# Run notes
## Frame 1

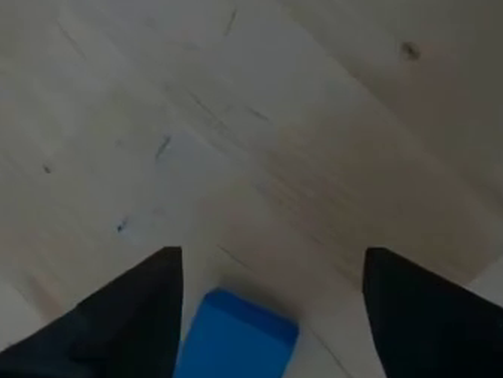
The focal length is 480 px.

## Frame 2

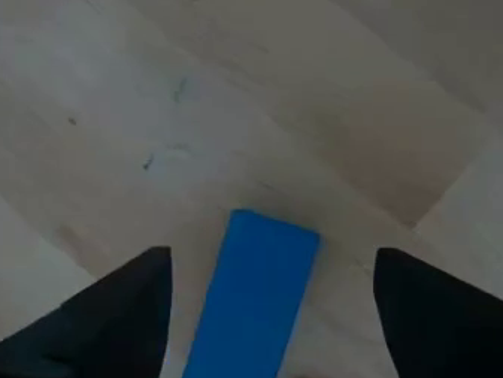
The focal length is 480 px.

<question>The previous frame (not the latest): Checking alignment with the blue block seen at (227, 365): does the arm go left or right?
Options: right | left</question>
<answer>left</answer>
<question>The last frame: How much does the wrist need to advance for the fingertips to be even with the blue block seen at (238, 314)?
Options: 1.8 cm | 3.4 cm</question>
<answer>3.4 cm</answer>
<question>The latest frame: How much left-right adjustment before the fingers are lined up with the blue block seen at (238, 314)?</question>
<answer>0.9 cm left</answer>
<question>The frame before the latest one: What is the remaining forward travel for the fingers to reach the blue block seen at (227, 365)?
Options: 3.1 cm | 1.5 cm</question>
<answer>1.5 cm</answer>
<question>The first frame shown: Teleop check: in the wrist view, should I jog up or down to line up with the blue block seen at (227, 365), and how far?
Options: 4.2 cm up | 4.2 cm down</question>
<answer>4.2 cm down</answer>
